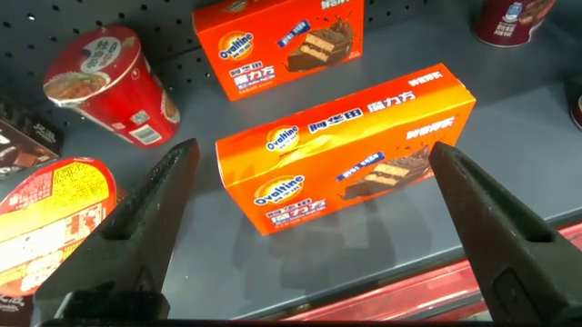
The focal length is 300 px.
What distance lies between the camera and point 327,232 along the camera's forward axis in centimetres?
27.0

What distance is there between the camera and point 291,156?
0.194 meters

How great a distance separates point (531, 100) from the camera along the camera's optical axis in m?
0.305

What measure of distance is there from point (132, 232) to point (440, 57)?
0.379 metres

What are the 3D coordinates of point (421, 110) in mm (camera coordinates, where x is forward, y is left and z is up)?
(196, -86, 39)

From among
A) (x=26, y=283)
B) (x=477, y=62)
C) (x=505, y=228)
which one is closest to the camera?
(x=505, y=228)

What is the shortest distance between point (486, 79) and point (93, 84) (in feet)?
1.299

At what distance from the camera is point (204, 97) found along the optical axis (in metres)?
0.384

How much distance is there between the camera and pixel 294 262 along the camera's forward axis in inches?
10.32

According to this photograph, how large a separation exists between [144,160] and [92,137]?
0.322ft

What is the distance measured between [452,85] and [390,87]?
41mm

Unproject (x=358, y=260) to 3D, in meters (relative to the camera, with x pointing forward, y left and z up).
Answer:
(0.254, -0.057, -0.077)

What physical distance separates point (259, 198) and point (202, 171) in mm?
137

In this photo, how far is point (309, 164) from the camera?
202 millimetres

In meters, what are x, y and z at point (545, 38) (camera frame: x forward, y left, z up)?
(0.341, -0.291, 0.150)

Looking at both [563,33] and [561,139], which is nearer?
[561,139]

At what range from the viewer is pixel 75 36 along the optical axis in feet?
1.004

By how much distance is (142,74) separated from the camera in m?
0.286

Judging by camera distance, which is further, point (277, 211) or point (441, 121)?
point (277, 211)

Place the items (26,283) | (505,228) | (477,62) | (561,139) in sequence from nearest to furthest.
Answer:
(505,228) → (26,283) → (561,139) → (477,62)

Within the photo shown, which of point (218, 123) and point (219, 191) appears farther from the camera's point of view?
point (218, 123)

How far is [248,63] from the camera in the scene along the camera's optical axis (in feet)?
1.100

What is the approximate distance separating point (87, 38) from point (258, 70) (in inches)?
6.94
